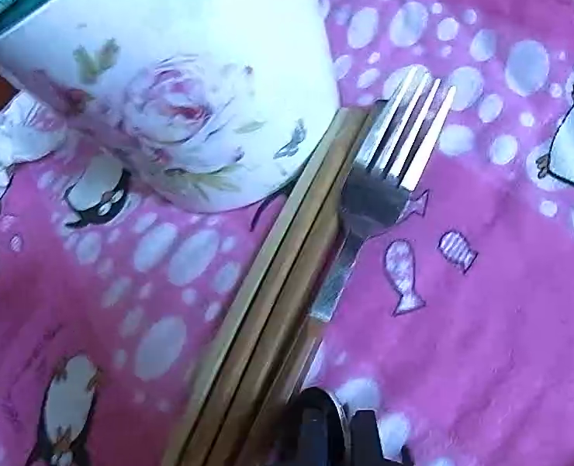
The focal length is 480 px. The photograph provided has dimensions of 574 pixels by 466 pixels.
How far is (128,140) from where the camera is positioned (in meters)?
0.148

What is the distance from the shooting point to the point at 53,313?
0.196 metres

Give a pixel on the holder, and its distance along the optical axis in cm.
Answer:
[184, 65], 12.5 cm

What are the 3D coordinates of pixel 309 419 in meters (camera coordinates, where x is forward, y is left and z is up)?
(0.110, -0.005, -0.045)

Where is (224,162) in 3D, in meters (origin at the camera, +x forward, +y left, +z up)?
(0.164, 0.022, 0.025)

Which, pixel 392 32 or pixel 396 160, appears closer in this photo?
pixel 396 160

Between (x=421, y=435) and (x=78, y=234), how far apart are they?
179 mm

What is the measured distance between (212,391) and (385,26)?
175 mm

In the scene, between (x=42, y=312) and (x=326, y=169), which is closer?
(x=326, y=169)

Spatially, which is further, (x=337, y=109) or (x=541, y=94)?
(x=337, y=109)

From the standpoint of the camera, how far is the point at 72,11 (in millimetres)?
101

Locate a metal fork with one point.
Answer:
[393,166]

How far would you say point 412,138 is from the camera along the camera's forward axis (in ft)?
0.542

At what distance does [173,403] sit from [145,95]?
9.8 centimetres

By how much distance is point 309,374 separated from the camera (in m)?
0.137

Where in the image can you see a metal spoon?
(340, 457)

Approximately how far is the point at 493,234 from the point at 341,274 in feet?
0.163

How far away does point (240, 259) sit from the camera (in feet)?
0.560

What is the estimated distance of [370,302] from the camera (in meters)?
0.143

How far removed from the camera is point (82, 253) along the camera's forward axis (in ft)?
0.682
